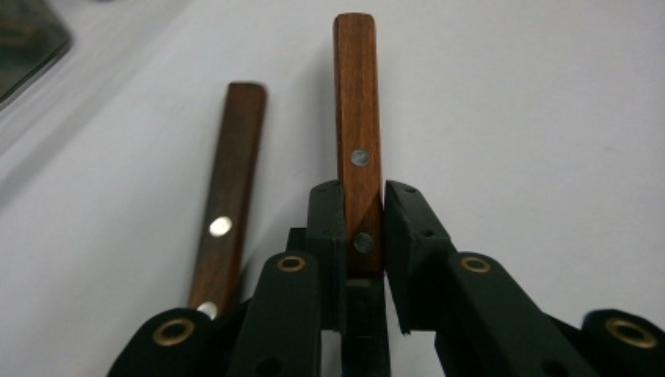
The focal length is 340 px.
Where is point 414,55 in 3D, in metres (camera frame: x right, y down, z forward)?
(0.039, -0.062, 0.160)

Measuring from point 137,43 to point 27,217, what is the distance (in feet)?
0.28

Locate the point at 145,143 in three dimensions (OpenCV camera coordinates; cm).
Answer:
(-7.2, -1.7, 13.1)

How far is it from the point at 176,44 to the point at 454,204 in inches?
5.43

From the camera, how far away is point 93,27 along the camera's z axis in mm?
152

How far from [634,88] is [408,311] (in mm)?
173

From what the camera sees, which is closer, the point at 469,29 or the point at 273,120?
the point at 273,120

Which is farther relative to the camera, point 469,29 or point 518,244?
point 469,29

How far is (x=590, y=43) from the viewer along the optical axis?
0.17 m

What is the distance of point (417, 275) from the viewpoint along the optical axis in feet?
0.23

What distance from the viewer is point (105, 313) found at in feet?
0.35

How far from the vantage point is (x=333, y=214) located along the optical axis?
79mm

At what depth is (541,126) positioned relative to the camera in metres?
0.15

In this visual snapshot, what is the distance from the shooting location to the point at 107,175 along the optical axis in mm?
125

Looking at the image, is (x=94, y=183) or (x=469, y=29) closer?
(x=94, y=183)

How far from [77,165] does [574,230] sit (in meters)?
0.19

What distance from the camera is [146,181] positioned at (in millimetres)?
125

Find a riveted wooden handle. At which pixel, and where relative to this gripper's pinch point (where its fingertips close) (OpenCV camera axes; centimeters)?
(358,134), offset (-0.2, -2.2, -2.0)
